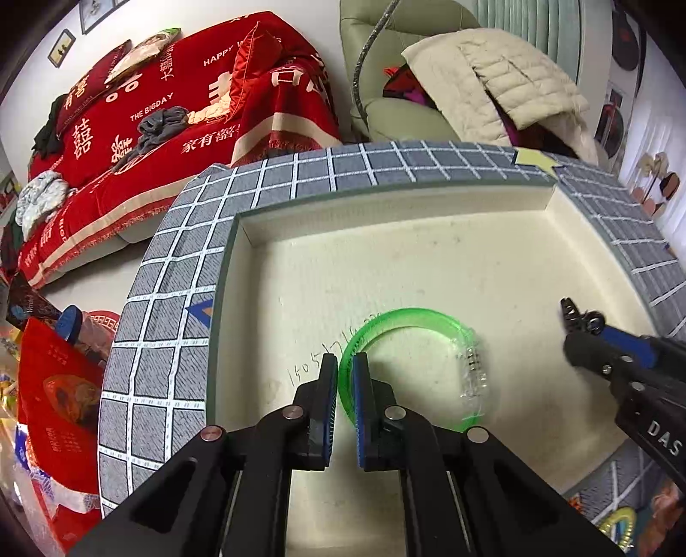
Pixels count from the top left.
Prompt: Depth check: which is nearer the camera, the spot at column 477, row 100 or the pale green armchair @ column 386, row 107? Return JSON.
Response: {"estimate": "spot at column 477, row 100"}

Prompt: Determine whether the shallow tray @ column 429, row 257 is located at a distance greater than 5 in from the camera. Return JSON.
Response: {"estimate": true}

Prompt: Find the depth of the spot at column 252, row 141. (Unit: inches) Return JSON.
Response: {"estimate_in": 25}

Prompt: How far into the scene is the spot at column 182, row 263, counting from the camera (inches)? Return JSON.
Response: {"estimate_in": 8}

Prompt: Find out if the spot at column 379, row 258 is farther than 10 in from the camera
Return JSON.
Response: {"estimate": false}

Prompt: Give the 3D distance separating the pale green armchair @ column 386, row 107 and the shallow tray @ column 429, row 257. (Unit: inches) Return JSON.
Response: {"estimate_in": 23}

